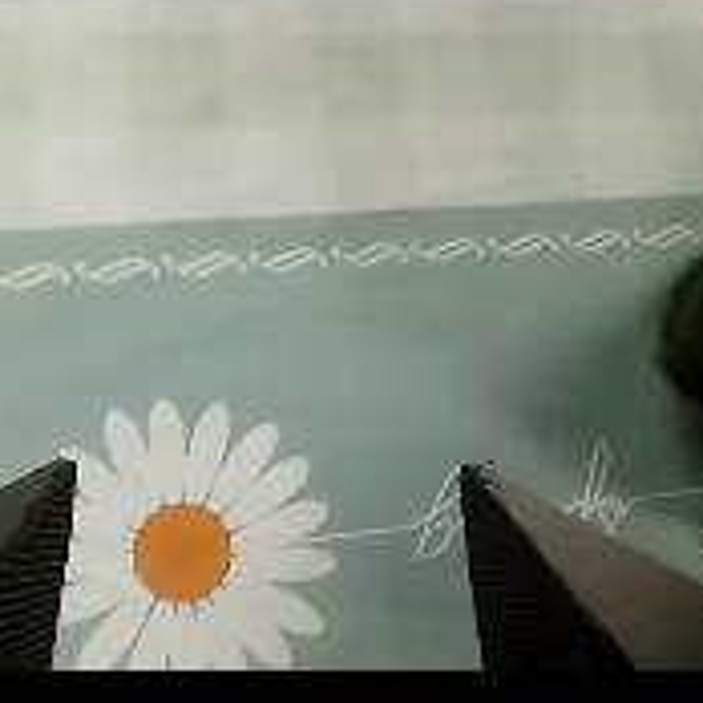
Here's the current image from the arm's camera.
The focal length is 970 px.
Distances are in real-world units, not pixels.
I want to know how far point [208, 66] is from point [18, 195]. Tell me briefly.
9.3 centimeters

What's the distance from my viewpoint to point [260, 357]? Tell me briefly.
Maybe 38.3 centimeters.

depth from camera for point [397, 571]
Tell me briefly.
About 38.8 centimeters.

